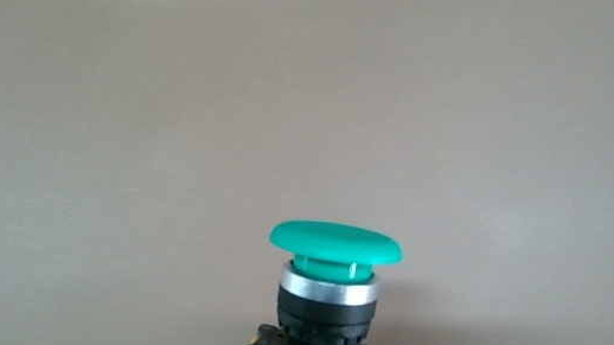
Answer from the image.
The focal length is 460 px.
Measured along its longest side, the green cap near (x=333, y=253) is about 36 millimetres.
A grasp on the green cap near (x=333, y=253) requires a jaw opening of about 17 millimetres.
